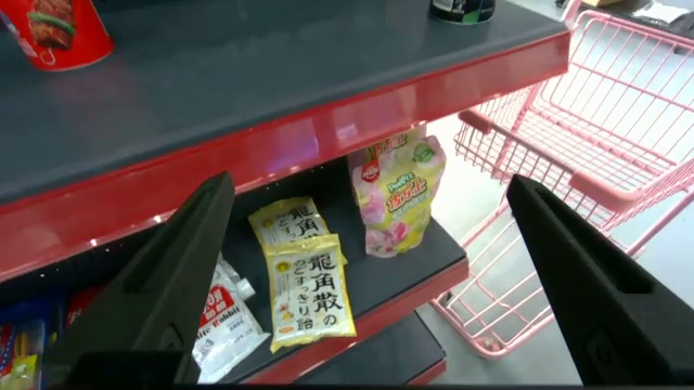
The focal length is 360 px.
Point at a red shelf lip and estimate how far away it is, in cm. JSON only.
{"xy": [76, 217], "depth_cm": 21.7}
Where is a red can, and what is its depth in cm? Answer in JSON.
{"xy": [56, 28], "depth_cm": 28.6}
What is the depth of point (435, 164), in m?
0.58
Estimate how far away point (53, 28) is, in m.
0.28
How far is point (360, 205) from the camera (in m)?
0.55
